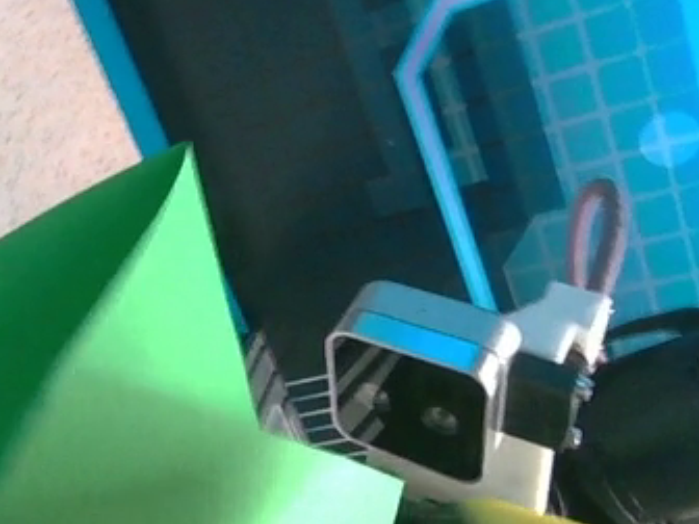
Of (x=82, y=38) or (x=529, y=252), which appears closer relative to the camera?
(x=82, y=38)

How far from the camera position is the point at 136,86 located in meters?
0.667

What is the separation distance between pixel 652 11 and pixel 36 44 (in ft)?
1.411

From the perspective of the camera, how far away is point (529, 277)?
2.273 ft

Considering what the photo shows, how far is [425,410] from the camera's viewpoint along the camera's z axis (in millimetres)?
203

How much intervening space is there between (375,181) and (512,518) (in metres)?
0.612

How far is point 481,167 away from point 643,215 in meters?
0.127

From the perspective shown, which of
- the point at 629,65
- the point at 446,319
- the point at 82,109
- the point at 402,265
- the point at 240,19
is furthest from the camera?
the point at 402,265

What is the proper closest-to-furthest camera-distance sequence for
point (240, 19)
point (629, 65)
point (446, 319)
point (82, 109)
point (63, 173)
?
point (446, 319)
point (63, 173)
point (82, 109)
point (629, 65)
point (240, 19)

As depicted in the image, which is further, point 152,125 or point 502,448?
point 152,125

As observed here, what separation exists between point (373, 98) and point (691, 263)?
0.277 meters

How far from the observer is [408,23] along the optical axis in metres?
0.628

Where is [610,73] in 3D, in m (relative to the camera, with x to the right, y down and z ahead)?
(0.189, -0.138, 0.612)

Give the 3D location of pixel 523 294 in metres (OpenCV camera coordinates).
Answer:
(0.143, 0.027, 0.699)

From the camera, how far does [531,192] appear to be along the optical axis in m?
0.664

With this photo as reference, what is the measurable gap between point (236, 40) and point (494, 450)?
0.522m

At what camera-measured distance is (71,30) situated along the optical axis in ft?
1.897

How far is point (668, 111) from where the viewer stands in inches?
24.10

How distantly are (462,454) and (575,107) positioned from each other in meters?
0.474

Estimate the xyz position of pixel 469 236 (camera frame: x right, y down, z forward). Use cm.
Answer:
(9.7, -2.2, 68.6)

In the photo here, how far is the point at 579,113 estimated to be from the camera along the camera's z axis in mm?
629

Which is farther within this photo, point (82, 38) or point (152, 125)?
point (152, 125)

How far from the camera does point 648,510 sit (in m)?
0.270
